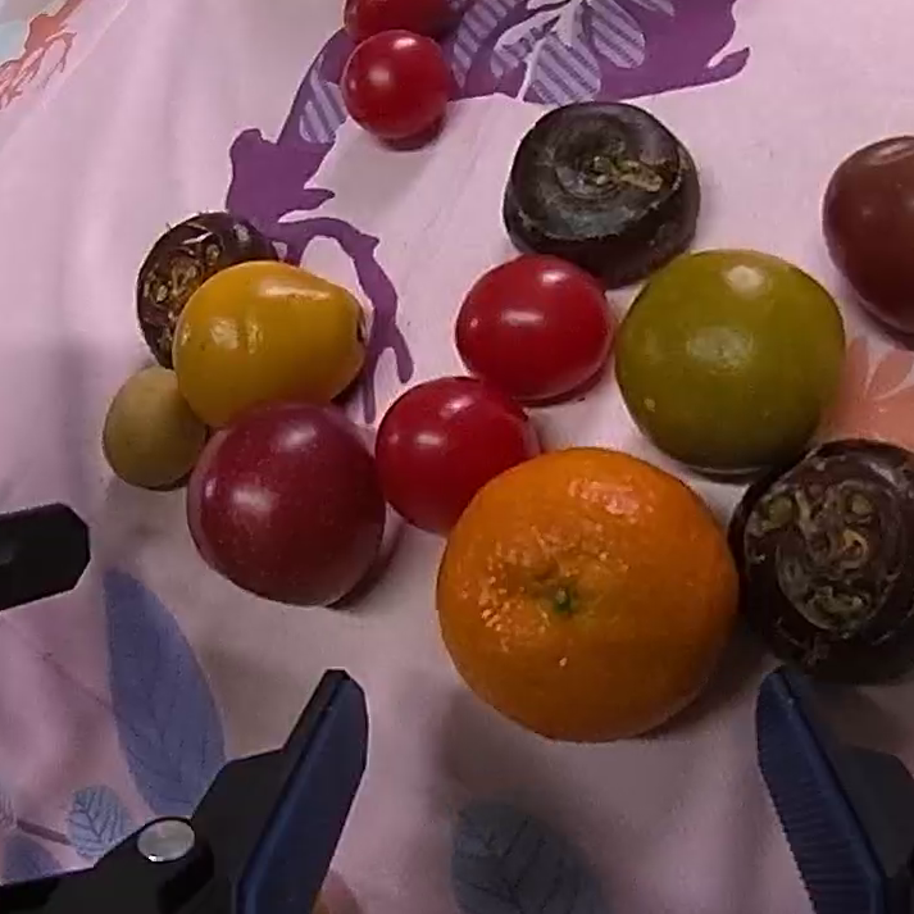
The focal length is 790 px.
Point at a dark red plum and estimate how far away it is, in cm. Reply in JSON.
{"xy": [285, 503], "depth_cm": 13.1}
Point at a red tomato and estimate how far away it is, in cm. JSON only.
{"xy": [451, 451], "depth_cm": 13.4}
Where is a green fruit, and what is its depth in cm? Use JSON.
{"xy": [731, 362], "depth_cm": 12.2}
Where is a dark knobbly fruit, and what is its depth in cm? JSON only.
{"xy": [862, 560], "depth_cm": 11.5}
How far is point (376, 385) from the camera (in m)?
0.17
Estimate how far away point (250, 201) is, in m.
0.21
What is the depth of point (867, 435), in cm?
14.2
